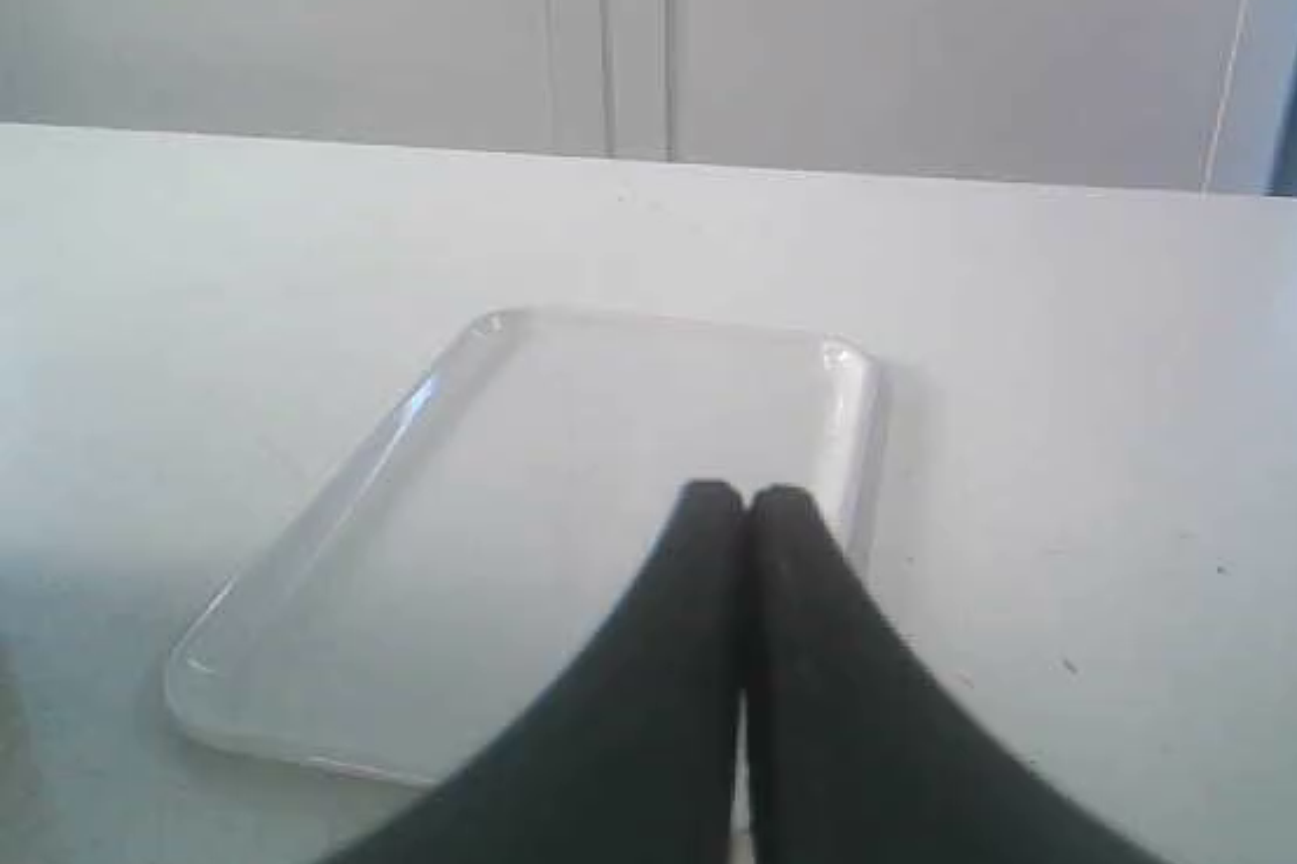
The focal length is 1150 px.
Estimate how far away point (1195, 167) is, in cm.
87.5
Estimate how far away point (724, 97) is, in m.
0.886
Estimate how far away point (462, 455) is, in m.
0.465
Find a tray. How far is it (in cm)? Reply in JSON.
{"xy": [541, 528], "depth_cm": 42.4}
